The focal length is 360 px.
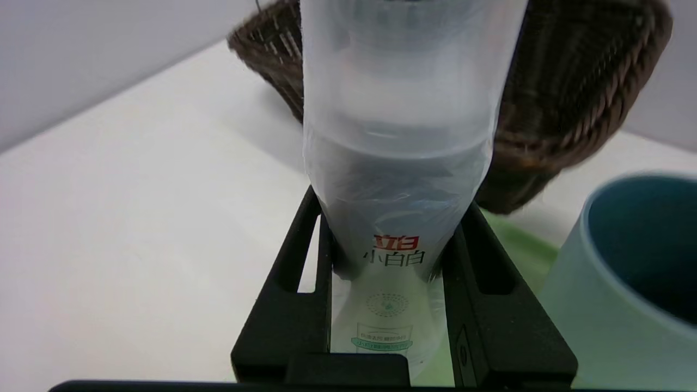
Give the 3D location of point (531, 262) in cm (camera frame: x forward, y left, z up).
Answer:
(24.4, -12.5, -4.3)

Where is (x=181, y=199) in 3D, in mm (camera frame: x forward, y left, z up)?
(318, 153, 1)

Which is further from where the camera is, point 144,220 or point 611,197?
point 144,220

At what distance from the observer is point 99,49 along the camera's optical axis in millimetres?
434

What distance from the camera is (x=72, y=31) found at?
407 mm

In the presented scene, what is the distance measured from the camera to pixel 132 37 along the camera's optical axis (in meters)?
0.456

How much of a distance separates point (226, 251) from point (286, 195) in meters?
0.070

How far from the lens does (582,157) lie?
0.558 ft

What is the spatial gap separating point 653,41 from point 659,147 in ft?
0.429

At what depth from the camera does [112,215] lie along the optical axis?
313mm

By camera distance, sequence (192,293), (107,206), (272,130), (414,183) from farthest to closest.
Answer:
(272,130)
(107,206)
(192,293)
(414,183)

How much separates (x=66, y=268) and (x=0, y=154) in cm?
23.0

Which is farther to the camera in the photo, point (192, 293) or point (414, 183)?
point (192, 293)

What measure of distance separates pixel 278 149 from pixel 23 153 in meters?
0.292

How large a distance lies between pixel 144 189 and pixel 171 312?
144mm

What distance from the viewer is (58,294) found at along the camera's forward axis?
260mm

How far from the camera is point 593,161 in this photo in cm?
29.8

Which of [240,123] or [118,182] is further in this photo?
[240,123]

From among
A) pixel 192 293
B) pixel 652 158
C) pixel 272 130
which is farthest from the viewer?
pixel 272 130

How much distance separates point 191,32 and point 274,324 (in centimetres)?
55.7

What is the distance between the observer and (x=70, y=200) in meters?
0.331

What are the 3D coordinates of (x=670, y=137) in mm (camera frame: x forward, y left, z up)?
(294, -267, 53)

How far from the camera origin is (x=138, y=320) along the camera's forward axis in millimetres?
241
